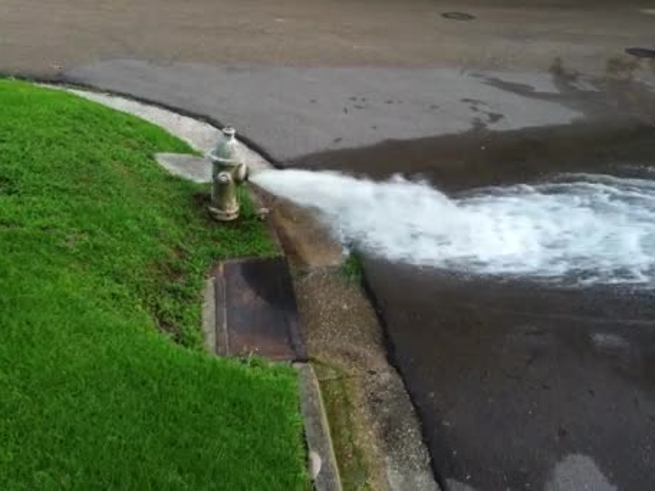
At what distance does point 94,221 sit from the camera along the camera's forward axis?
4777mm

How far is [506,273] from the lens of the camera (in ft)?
17.3

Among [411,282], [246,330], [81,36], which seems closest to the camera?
[246,330]

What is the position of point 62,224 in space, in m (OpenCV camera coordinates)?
(-1.77, -0.14, 4.63)

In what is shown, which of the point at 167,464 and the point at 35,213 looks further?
the point at 35,213

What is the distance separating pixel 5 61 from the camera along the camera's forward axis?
28.2 feet

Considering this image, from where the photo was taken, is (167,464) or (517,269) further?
(517,269)

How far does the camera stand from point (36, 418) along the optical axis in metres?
3.19

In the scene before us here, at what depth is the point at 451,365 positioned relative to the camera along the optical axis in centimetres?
432

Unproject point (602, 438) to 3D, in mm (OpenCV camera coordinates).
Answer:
(1501, 1054, 3829)

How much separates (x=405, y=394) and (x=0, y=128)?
13.4 feet

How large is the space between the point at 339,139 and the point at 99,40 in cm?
447

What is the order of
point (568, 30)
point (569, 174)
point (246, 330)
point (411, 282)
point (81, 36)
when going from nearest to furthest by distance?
point (246, 330), point (411, 282), point (569, 174), point (81, 36), point (568, 30)

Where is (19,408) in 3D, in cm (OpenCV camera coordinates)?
(-143, 76, 323)

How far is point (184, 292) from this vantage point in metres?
4.50

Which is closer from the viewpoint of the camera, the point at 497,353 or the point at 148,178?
the point at 497,353

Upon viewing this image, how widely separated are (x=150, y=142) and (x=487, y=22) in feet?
28.0

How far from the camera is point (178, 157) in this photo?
6425 millimetres

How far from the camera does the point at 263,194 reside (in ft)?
20.4

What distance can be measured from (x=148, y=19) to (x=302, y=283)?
26.1 ft

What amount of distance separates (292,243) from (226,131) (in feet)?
3.36

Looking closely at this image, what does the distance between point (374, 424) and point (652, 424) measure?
5.23ft

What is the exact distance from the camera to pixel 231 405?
3.46 m
